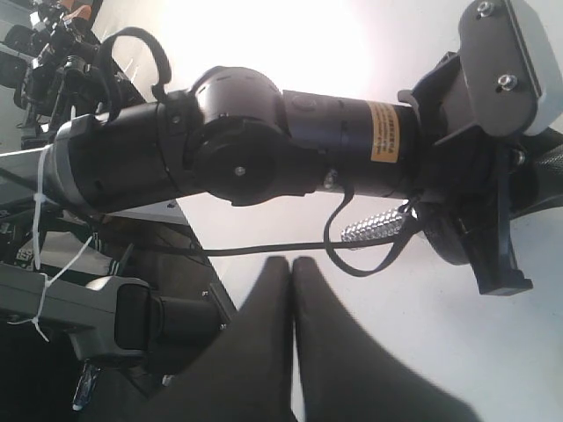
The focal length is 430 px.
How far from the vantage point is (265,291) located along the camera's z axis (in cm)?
10.4

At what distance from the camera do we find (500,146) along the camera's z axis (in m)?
0.225

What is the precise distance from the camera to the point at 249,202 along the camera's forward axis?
0.834 feet

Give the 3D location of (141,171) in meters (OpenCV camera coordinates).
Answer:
(-0.081, -0.011, 0.253)

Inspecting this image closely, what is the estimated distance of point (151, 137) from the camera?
246mm

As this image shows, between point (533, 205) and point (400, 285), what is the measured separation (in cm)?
18.1

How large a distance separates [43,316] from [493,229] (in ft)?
1.303

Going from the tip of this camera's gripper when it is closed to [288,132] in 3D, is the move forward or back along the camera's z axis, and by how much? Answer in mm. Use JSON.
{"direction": "forward", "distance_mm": 117}

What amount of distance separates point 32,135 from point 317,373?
1.640 meters

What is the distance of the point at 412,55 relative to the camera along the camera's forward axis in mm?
479

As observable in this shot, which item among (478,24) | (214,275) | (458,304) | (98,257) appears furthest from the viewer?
(98,257)

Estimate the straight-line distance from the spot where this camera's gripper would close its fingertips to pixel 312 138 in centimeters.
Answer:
13.7

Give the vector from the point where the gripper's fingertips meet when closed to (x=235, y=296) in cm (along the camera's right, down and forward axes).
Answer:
(-6.1, 11.5, 48.3)

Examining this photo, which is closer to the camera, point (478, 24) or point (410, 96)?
point (478, 24)

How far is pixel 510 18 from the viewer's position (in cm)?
19.9

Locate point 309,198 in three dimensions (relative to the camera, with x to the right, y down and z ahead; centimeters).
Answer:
(3.6, 0.9, 53.4)

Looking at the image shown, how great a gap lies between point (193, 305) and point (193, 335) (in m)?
0.042

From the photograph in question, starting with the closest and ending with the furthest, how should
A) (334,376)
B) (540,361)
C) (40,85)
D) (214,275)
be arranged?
(334,376), (540,361), (214,275), (40,85)

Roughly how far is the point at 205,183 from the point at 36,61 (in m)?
1.381

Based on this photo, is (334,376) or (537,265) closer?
(334,376)

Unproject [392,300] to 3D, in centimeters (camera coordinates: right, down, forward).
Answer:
(10.4, 10.1, 40.2)

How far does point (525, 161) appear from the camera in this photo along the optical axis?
23.2 centimetres

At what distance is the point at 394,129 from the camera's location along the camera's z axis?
0.250m

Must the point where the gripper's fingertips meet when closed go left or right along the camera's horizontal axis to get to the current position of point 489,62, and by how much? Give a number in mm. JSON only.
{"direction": "right", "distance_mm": 99}

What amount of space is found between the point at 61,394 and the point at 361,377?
2120mm

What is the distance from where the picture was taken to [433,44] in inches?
18.18
